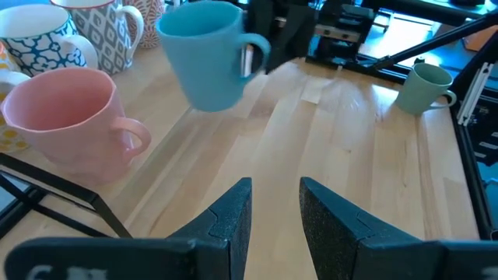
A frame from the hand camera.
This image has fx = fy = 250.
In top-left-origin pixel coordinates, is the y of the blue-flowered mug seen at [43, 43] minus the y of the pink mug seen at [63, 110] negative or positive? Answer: Negative
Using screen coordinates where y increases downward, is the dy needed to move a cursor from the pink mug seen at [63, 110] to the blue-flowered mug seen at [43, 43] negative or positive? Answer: Negative
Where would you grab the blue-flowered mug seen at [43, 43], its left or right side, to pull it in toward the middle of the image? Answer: Right
